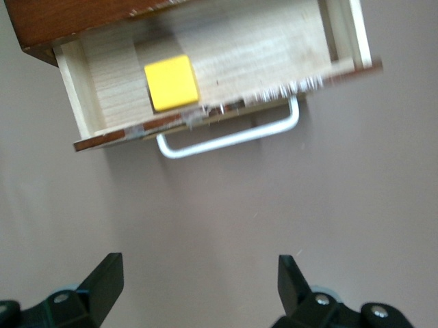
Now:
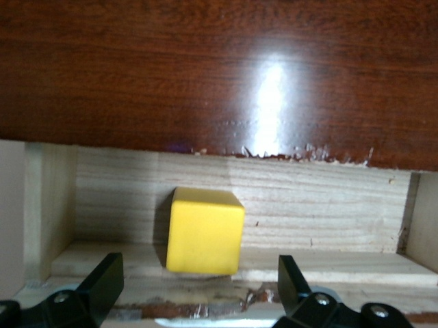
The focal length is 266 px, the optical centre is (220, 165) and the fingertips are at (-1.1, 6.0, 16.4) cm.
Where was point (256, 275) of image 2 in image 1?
[216, 101]
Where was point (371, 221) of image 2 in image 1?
[301, 53]
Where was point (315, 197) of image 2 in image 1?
[251, 49]
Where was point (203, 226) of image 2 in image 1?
[166, 75]
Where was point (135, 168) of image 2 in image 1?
[127, 74]
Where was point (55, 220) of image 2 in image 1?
[90, 108]
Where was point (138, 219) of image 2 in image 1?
[141, 106]
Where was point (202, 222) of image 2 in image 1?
[164, 72]
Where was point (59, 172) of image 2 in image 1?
[83, 81]
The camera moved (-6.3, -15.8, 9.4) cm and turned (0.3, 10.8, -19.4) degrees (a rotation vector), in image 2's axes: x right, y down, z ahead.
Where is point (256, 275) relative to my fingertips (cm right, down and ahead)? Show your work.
Same point in image 1: (216, 101)
Lens distortion: small
With the camera's turn undone = (216, 101) rotated by (-0.3, -10.8, 19.4) degrees = (188, 95)
Shift in y = 95 - 275 = -180 px
Pixels from centre = 95 - 165 = -70 px
Depth = (focal length × move down - pixels from centre × move ahead) / shift = (266 × (-15.8) - (-70) × 9.4) / (-180) = (-4202.8 - (-658)) / (-180) = -3544.8 / (-180) = 19.7 cm
Right of the camera ≈ 2.7 cm
Down from the camera ≈ 8.3 cm
Offset = (right, down, depth) - fingertips = (2.7, 8.3, 19.7) - (-1.1, 6.0, 16.4) = (3.8, 2.3, 3.3) cm
Would closing now pinch that exact spot? no
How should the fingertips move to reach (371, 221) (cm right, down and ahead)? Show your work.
Same point in image 1: (301, 53)
Lens distortion: small
With the camera's turn undone = (301, 53) rotated by (-0.3, -10.8, 19.4) degrees = (280, 83)
Shift in y = 83 - 221 = -138 px
Pixels from centre = 83 - 165 = -82 px
Depth = (focal length × move down - pixels from centre × move ahead) / shift = (266 × (-15.8) - (-82) × 9.4) / (-138) = (-4202.8 - (-770.8)) / (-138) = -3432 / (-138) = 24.9 cm
Right of the camera ≈ 14.3 cm
Down from the camera ≈ 5.4 cm
Offset = (right, down, depth) - fingertips = (14.3, 5.4, 24.9) - (-1.1, 6.0, 16.4) = (15.4, -0.6, 8.5) cm
Would closing now pinch that exact spot? no
